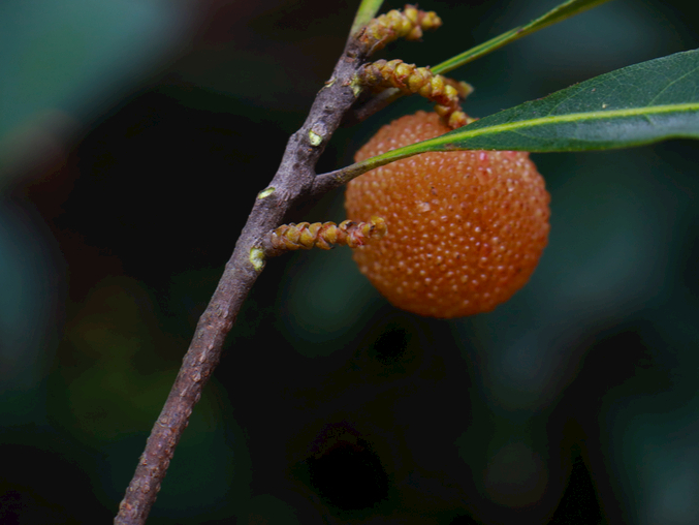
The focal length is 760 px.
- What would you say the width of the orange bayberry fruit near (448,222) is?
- Something like 0.6 in.
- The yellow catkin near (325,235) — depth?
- Its depth is about 2.1 in.
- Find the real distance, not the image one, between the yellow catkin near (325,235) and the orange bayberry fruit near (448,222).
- Best guess: 0.5 in.
